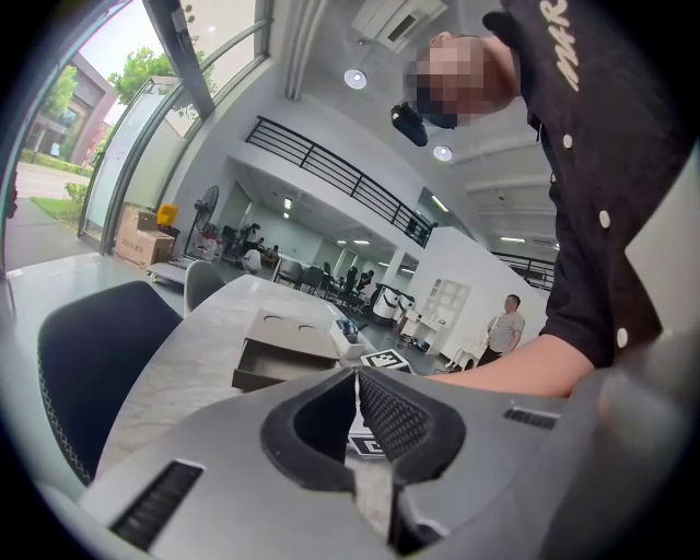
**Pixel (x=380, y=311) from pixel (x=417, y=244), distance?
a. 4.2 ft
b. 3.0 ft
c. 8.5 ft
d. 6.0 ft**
c.

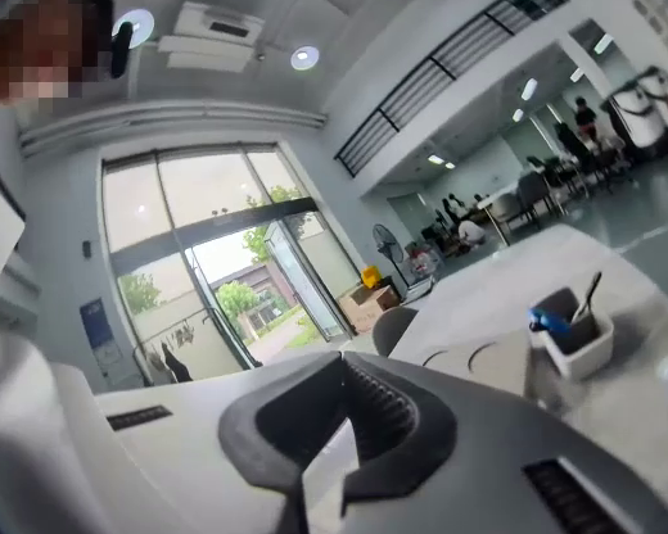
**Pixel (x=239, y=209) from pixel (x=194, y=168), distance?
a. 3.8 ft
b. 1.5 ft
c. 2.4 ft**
a.

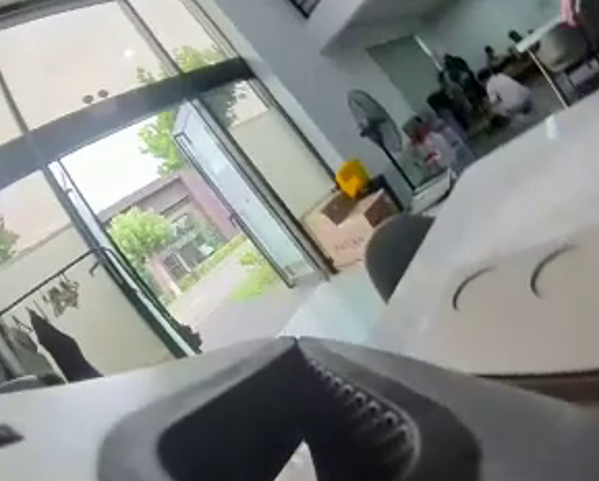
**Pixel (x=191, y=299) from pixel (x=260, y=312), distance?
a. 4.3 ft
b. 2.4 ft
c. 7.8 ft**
b.

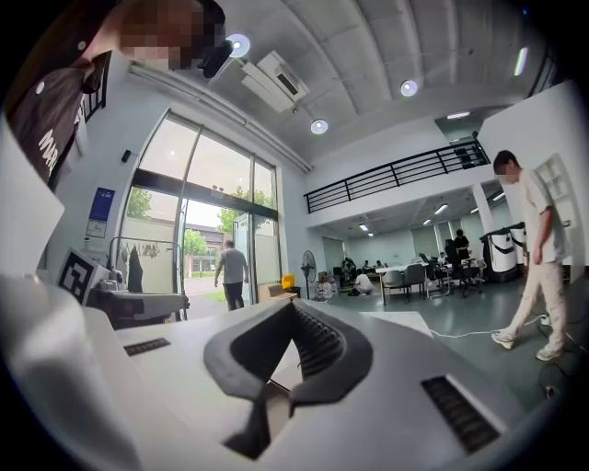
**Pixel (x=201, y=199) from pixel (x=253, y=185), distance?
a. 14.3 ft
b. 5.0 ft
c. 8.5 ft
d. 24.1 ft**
b.

